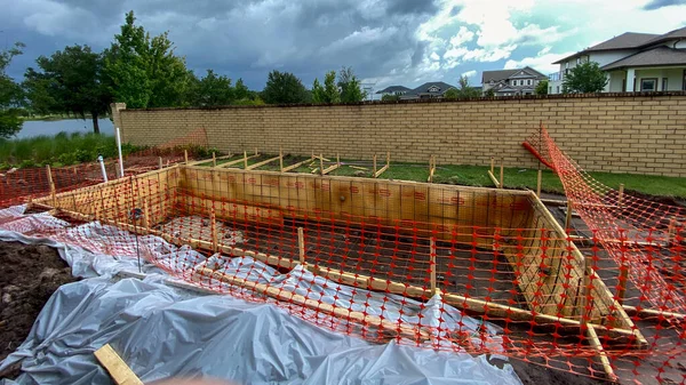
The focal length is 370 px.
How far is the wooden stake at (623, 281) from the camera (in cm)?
308.2
